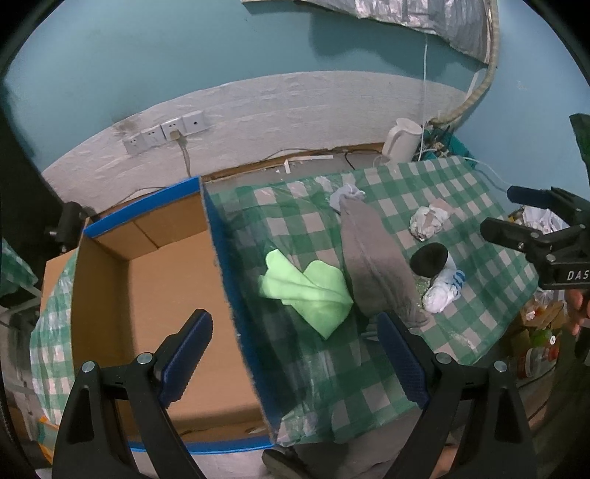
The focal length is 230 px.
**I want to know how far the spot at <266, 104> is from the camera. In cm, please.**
The spot at <266, 104> sits about 69.6 cm away.

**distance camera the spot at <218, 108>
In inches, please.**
Approximately 25.7 in.

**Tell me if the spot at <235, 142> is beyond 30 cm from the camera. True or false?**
True

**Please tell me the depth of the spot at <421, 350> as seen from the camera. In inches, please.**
Looks like 2.8 in.

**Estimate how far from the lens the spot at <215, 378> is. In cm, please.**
About 24.6 cm.

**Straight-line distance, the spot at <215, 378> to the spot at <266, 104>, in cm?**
It comes to 82.3 cm.

